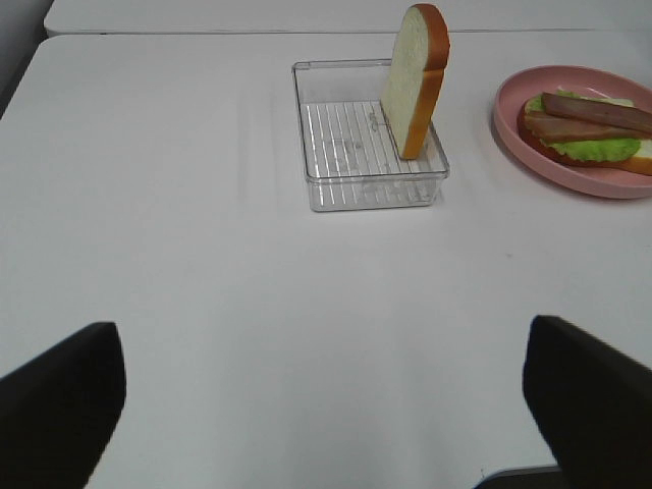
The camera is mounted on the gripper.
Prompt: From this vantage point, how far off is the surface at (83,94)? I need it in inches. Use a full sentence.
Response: The distance from the camera to the surface at (83,94) is 23 inches.

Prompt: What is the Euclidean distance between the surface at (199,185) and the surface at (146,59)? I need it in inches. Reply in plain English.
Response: Straight-line distance, the surface at (199,185) to the surface at (146,59): 10 inches.

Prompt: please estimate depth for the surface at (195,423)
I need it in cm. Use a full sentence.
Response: From the lens, the surface at (195,423) is about 35 centimetres away.

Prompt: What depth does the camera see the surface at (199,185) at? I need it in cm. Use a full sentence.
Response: The surface at (199,185) is at a depth of 50 centimetres.

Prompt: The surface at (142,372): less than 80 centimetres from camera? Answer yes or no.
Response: yes

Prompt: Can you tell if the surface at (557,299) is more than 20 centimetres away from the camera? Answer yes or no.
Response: yes

